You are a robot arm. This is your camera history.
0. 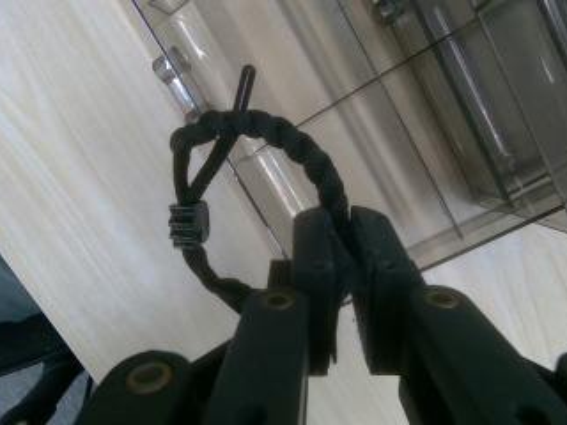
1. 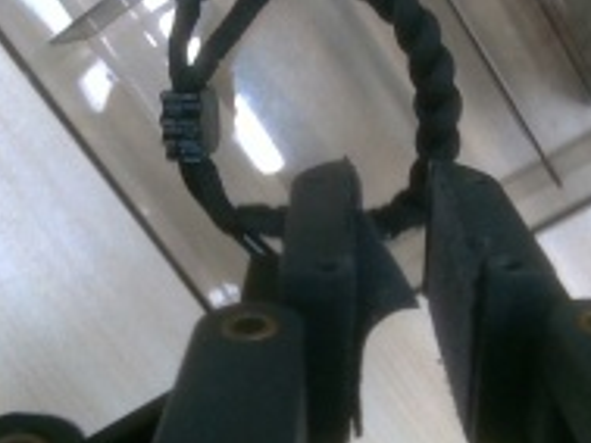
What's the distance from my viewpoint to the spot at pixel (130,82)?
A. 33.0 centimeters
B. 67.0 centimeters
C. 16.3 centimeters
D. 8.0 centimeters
C.
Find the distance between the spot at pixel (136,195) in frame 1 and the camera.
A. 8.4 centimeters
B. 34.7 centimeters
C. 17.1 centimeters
C.
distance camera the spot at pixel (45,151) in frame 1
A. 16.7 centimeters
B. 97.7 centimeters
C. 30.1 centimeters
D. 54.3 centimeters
A.
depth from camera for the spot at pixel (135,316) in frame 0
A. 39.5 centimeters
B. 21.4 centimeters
B.
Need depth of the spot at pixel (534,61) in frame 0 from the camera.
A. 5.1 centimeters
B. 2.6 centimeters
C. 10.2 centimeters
C.
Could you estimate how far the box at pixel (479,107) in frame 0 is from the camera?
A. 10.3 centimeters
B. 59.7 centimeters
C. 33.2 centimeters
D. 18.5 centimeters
D.
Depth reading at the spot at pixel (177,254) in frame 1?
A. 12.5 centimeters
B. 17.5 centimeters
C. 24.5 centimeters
B.
